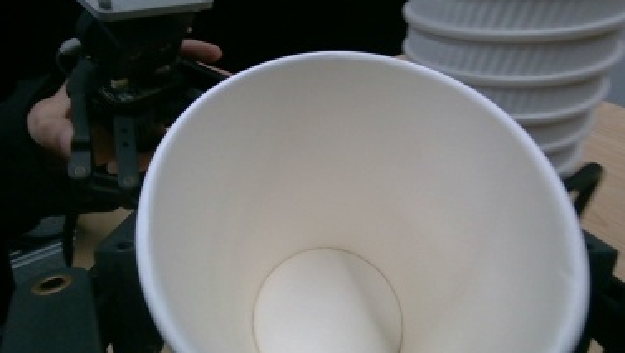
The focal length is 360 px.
Distance of the spot at pixel (496, 55) relative to the white paper cup at (358, 217), in m? Leave out the unit.
0.07
What's the depth to the white paper cup at (358, 217), in m? Leave out the unit.
0.11
Between the spot at pixel (420, 143) and the spot at pixel (143, 221), which is further from where the shot was taken?
spot at pixel (420, 143)
What depth would a depth sensor at the camera report for the spot at pixel (295, 108), in m? Leave out the unit.
0.09
Please give distance of the spot at pixel (295, 108) from the spot at pixel (420, 143). In m, please. Leave out the unit.
0.03
